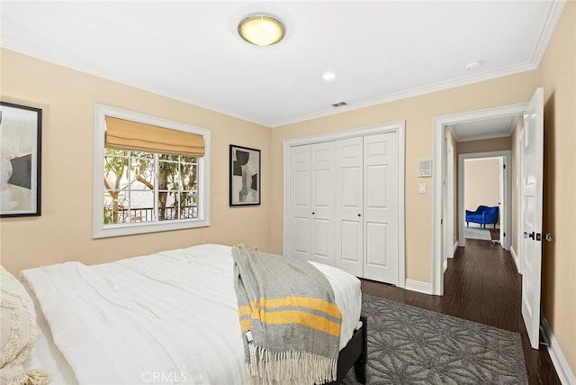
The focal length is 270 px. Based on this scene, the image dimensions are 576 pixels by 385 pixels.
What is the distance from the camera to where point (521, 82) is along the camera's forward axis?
2.71 meters

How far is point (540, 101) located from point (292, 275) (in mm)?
2316

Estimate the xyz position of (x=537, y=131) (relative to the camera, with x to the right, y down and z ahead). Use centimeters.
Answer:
(195, -48, 210)

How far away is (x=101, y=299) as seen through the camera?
135 centimetres

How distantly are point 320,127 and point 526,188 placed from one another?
8.60ft

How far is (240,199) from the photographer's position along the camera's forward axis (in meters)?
4.32

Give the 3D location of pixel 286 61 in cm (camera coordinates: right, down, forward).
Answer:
(-1, -128, 263)

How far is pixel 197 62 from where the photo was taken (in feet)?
8.73

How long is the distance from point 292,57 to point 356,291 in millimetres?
2118

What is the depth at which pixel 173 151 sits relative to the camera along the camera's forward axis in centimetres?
340

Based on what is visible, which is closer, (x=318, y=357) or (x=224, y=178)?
(x=318, y=357)

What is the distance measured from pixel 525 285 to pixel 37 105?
4.73 metres

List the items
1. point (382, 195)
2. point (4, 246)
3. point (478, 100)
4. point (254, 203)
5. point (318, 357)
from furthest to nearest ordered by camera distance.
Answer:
point (254, 203), point (382, 195), point (478, 100), point (4, 246), point (318, 357)

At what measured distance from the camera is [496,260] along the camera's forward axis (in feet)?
16.0

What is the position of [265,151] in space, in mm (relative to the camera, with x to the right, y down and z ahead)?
(-393, -738, 4793)

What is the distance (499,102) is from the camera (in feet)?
9.25

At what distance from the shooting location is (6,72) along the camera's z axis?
7.40 ft

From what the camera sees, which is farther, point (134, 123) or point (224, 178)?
point (224, 178)

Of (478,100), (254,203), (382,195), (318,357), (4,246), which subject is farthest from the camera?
(254,203)

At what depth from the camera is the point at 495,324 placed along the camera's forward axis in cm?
247

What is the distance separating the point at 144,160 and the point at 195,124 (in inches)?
32.9

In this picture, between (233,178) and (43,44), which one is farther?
(233,178)

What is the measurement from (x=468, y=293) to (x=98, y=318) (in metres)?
3.73
